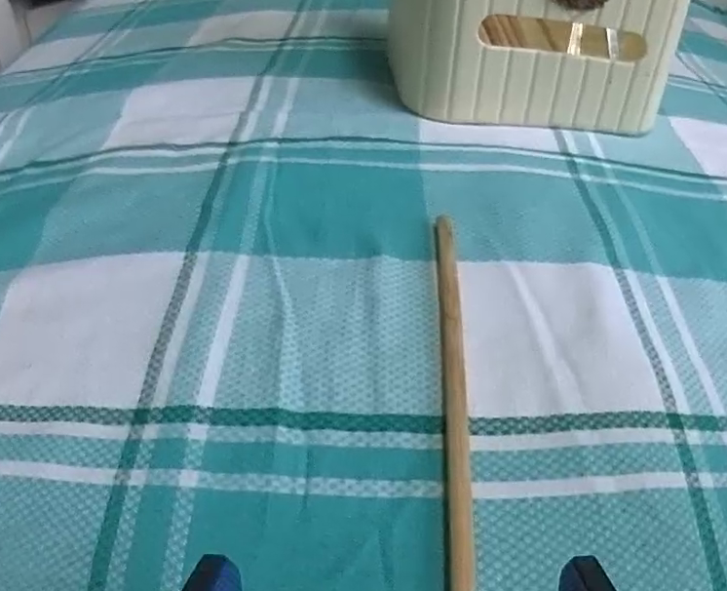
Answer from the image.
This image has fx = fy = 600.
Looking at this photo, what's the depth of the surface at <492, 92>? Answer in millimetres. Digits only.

313

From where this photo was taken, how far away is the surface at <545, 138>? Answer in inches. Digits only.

12.5

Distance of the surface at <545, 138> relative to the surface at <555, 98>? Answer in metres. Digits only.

0.025

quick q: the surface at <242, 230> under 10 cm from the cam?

No

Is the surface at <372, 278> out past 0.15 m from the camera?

Yes

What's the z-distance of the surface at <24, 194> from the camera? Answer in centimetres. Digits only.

28.0

